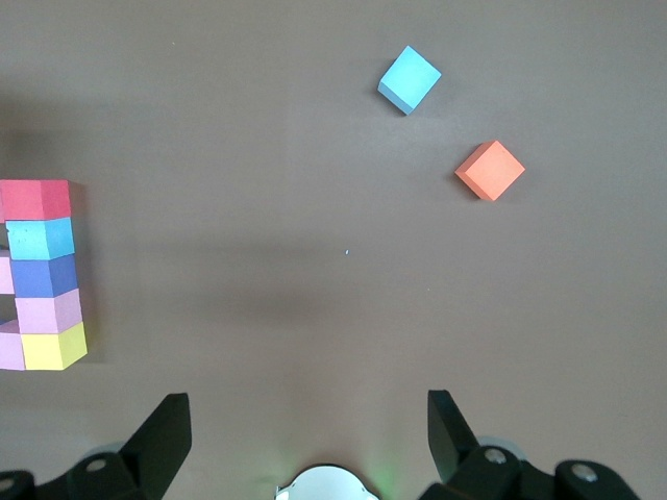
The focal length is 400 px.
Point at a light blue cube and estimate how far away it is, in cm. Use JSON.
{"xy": [411, 77], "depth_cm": 54.5}
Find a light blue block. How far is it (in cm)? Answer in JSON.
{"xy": [35, 240], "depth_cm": 60.2}
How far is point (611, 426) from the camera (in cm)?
69.1
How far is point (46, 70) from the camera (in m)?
0.615
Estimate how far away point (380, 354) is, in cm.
68.2
